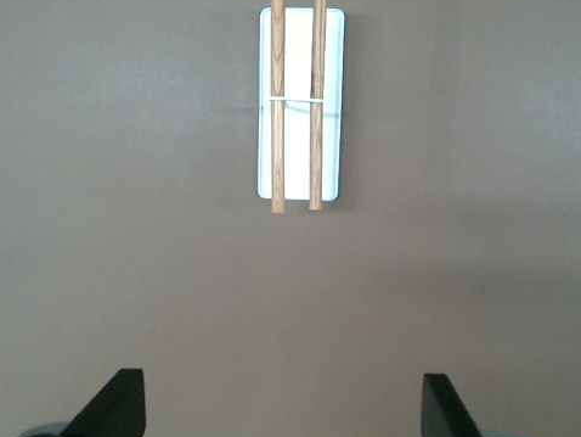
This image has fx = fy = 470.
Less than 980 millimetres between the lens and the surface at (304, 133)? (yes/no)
Yes
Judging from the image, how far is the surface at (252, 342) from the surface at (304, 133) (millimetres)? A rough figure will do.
They're about 303 millimetres apart.
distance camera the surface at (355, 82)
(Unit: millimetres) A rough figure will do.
About 606 millimetres.
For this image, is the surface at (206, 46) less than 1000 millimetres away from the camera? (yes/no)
Yes
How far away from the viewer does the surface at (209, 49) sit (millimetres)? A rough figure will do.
616 millimetres from the camera.
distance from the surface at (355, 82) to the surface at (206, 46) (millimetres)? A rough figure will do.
~199 millimetres
